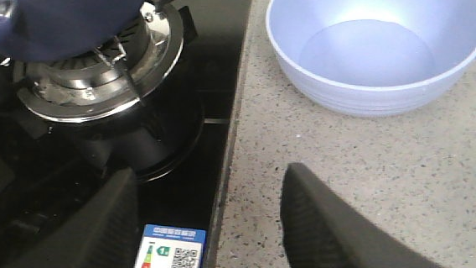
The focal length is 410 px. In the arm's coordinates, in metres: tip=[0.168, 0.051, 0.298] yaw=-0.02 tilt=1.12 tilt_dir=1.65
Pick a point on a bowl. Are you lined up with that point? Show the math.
Bowl: pixel (372, 26)
Where the gripper would land if lowered straight down: below the picture
Gap right in the picture ≈ 0.117 m
Gap up in the picture ≈ 0.227 m
Picture right, in the arm's axes = (cos(yaw), sin(yaw)) = (cos(-0.02), sin(-0.02)) = (1.000, -0.020)
Picture up, in the arm's axes = (-sin(yaw), cos(yaw)) = (0.020, 1.000)
Move = gap right · picture right + gap up · picture up = 0.117 · (1.000, -0.020) + 0.227 · (0.020, 1.000) = (0.122, 0.225) m
Goal = tip + move = (0.168, 0.051) + (0.122, 0.225) = (0.290, 0.276) m
Length of the move = √(0.122² + 0.225²) = 0.256 m
Lined up (within 0.02 m)? 0.256 ≥ 0.02, so no
